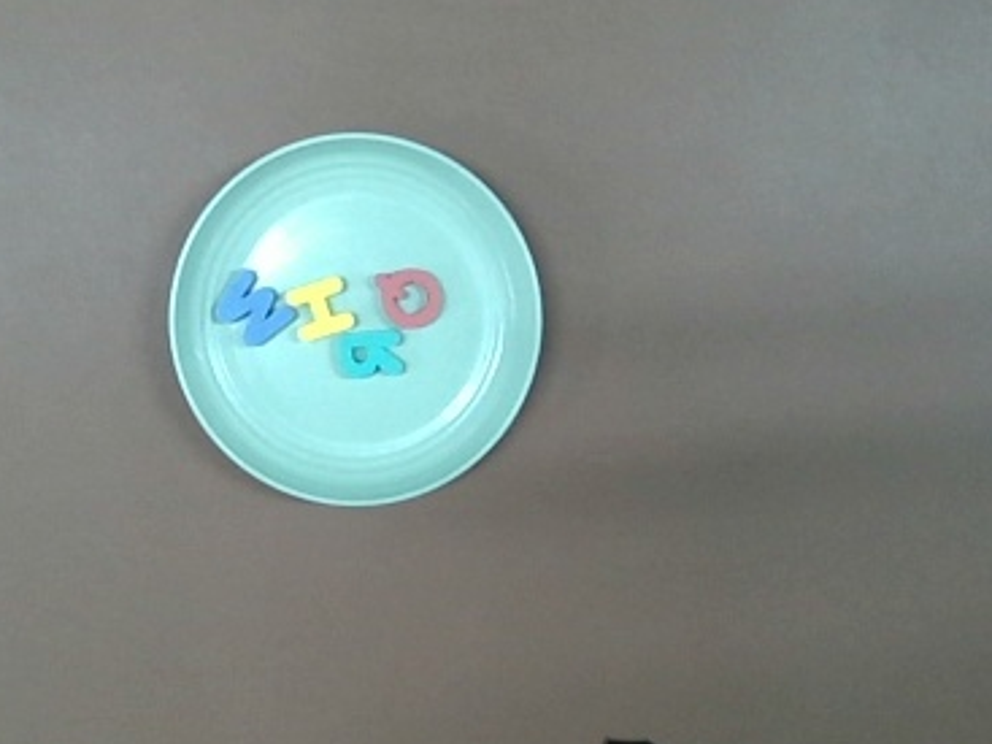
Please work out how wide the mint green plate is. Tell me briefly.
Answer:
The width across the mint green plate works out to 19.9 centimeters.
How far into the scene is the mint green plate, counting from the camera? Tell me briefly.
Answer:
The camera sees the mint green plate at a depth of 58.6 centimeters.
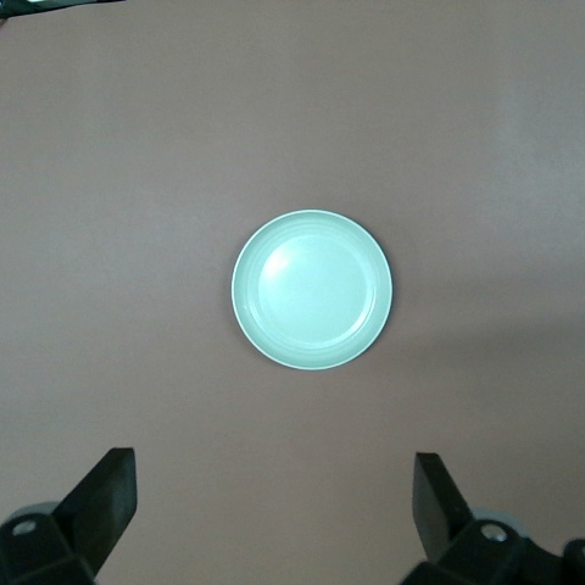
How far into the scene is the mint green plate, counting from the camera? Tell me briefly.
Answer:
The camera sees the mint green plate at a depth of 60.7 centimeters.
